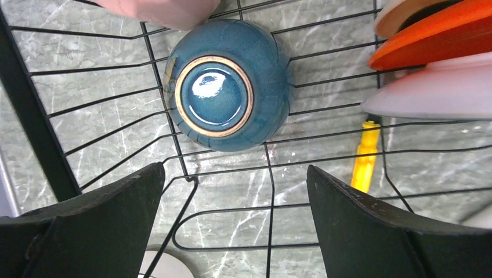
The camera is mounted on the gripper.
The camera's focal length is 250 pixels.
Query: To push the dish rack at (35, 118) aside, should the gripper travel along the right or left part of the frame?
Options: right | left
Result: left
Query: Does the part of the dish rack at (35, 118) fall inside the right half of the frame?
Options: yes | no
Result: no
